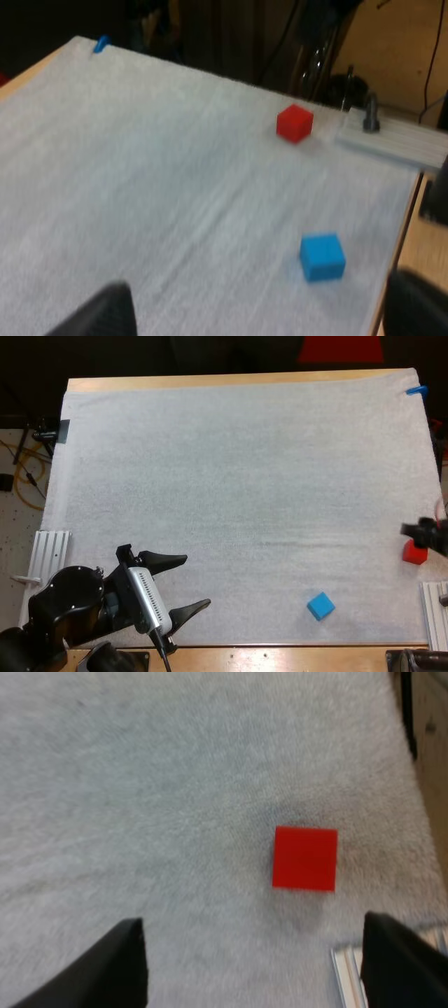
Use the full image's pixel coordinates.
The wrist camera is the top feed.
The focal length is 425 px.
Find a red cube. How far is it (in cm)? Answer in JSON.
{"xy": [294, 123], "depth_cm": 55.0}
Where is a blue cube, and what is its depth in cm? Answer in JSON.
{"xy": [322, 257], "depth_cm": 42.8}
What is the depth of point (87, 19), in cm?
112.5
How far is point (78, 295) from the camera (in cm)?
43.1
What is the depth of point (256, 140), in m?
0.56
